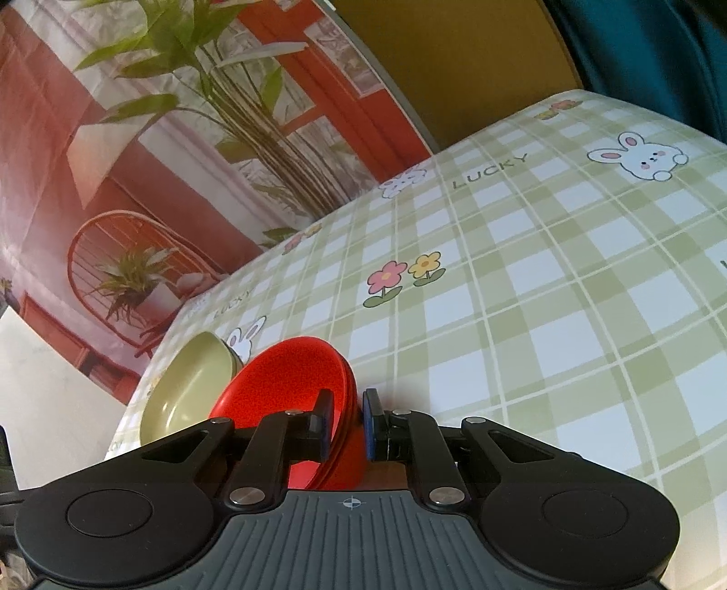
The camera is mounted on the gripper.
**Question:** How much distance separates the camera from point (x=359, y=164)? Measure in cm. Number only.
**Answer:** 52.8

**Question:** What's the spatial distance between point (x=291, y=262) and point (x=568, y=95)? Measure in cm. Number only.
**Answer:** 49.8

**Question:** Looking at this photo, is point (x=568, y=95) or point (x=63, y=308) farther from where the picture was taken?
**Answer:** point (x=63, y=308)

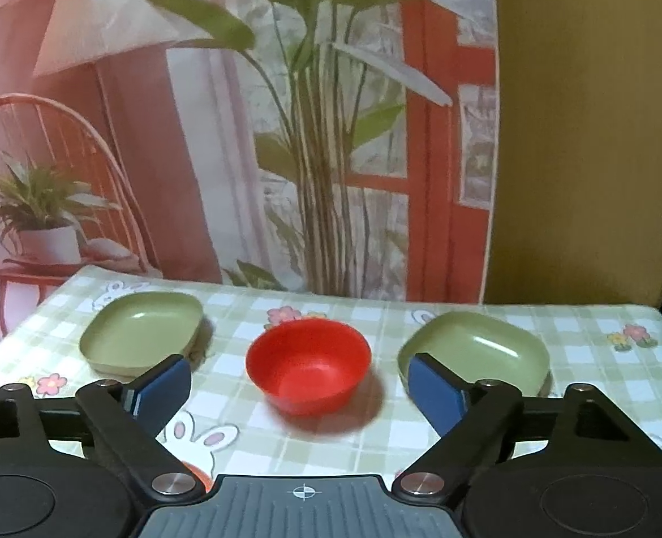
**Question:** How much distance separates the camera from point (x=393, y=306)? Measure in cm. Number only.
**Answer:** 54.2

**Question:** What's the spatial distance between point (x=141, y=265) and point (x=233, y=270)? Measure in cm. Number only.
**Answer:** 17.2

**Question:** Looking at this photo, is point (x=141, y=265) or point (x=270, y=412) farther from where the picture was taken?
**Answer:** point (x=141, y=265)

